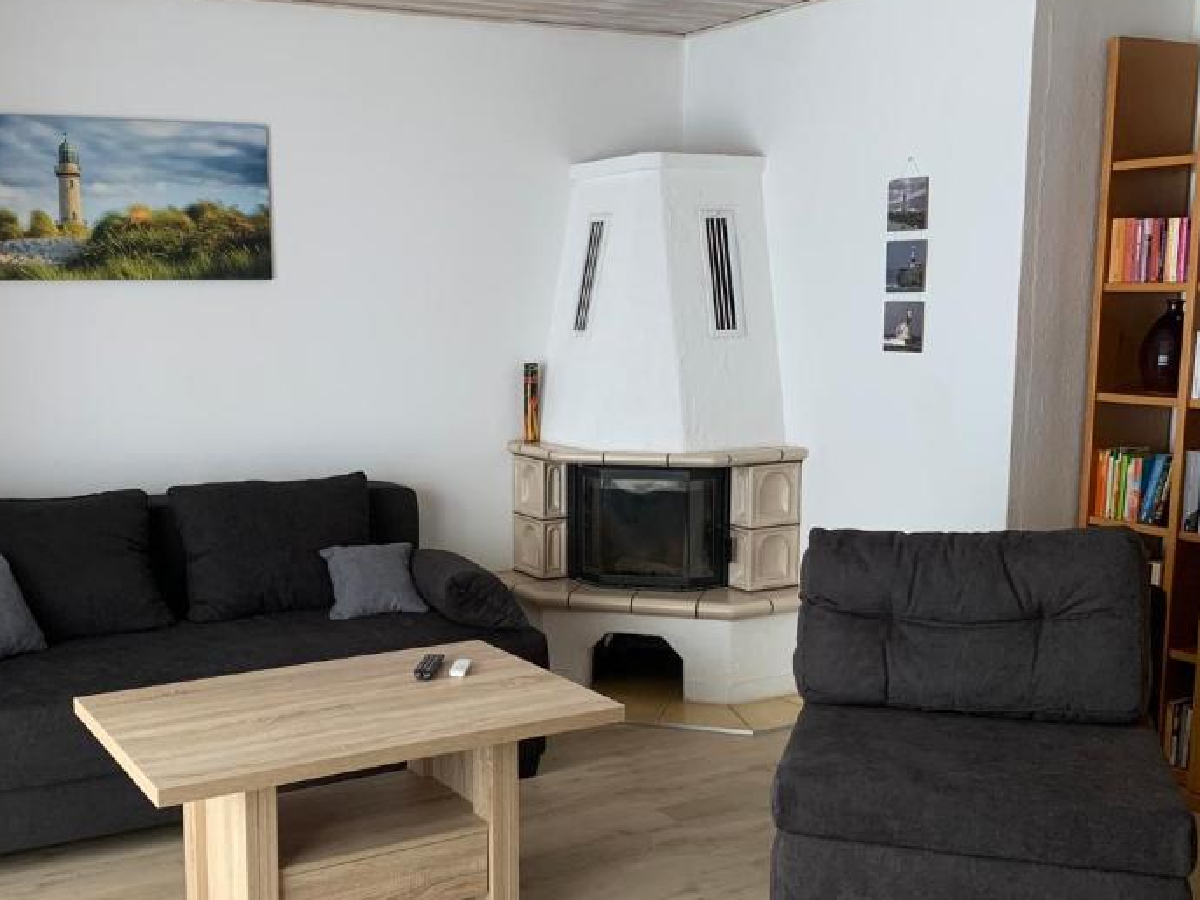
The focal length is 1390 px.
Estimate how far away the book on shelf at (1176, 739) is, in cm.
415.6
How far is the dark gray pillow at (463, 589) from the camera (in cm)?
439.5
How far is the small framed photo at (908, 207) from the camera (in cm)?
452.7
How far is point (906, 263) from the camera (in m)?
4.566
